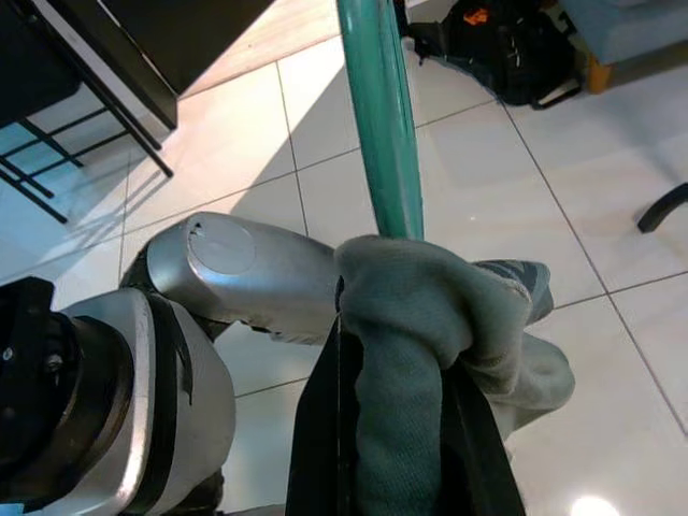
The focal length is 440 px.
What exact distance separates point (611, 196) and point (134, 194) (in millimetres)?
1285

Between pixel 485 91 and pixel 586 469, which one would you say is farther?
pixel 485 91

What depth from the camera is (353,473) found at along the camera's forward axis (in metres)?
0.062

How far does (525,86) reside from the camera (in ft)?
3.334

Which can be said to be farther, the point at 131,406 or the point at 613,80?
the point at 613,80

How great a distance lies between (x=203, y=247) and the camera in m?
0.300

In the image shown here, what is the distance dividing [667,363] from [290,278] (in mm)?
752

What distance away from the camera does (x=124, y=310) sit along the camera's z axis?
229 millimetres

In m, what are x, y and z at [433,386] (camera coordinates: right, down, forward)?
(0.014, 0.021, 0.067)

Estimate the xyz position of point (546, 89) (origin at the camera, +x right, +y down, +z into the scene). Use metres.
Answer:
(0.474, -0.378, 1.002)

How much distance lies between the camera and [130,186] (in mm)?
1361

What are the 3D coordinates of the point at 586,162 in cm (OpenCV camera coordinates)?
(53.6, -19.7, 94.8)

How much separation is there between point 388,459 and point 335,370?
1.8cm

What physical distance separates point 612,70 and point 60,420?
1.239m

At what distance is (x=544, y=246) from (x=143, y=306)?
2.795 feet

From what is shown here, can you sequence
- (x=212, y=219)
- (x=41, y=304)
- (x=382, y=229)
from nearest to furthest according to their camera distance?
(x=382, y=229)
(x=41, y=304)
(x=212, y=219)

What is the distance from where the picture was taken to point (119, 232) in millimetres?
1288

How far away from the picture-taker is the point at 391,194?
0.258 ft

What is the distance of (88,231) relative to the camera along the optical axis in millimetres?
1327

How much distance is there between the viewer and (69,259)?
4.261 ft

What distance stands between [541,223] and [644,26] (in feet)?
1.331

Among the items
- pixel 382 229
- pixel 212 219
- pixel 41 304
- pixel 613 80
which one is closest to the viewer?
pixel 382 229

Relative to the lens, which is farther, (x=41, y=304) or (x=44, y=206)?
(x=44, y=206)
